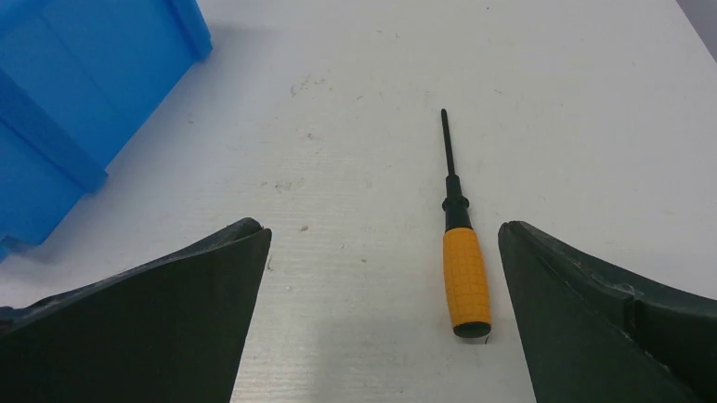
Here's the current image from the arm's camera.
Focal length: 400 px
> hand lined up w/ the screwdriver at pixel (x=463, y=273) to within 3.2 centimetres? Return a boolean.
false
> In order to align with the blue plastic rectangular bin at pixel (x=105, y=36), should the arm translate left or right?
The answer is left.
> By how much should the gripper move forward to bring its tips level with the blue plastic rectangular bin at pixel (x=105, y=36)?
The blue plastic rectangular bin at pixel (x=105, y=36): 14.6 centimetres.
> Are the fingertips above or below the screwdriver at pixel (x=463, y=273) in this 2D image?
In the 2D image, the fingertips are above the screwdriver at pixel (x=463, y=273).
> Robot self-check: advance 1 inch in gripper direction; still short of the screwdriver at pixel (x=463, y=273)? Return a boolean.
false
